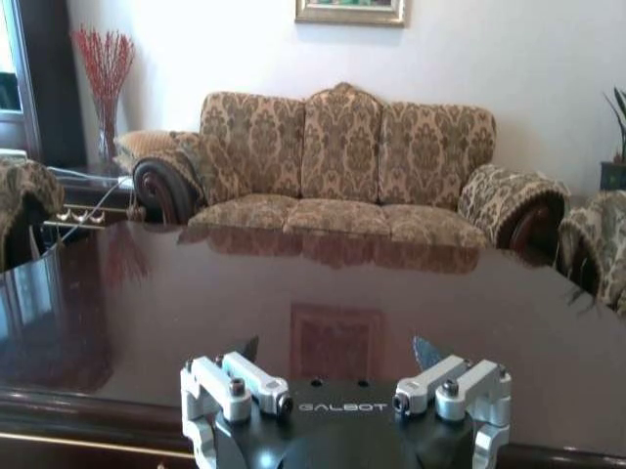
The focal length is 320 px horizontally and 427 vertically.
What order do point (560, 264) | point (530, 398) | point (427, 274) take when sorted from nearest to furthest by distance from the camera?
point (530, 398)
point (427, 274)
point (560, 264)

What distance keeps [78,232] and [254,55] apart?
58.92 inches

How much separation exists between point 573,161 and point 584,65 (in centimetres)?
49.6

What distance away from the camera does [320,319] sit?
752 mm

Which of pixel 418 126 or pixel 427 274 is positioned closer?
pixel 427 274

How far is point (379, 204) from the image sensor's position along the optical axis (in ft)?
7.17

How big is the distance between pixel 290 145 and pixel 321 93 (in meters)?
0.36

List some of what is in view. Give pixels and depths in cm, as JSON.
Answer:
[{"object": "tabletop", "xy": [324, 282], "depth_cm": 93.5}]

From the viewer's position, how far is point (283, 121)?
2214 mm

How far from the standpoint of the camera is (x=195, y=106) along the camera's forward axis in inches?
100.40

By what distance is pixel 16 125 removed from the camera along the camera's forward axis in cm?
229.4

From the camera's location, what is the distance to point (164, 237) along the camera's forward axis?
120.8 cm

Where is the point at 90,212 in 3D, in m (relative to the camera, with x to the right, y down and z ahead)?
(-1.359, -0.119, 1.920)

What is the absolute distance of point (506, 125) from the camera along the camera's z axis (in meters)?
2.34

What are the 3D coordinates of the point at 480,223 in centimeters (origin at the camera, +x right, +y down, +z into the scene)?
(90.1, -6.4, 172.6)

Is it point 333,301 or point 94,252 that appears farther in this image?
point 94,252

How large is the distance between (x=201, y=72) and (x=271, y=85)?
0.56 metres

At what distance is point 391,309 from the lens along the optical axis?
0.81 metres
